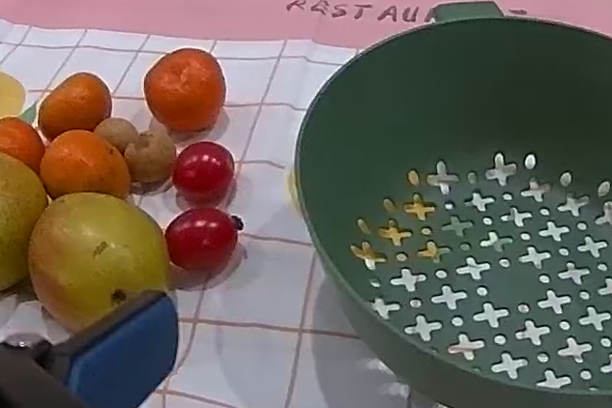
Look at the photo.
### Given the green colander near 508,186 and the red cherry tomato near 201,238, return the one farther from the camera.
green colander

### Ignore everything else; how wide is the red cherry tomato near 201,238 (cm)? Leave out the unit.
3.3

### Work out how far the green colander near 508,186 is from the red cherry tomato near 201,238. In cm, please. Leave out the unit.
15.9

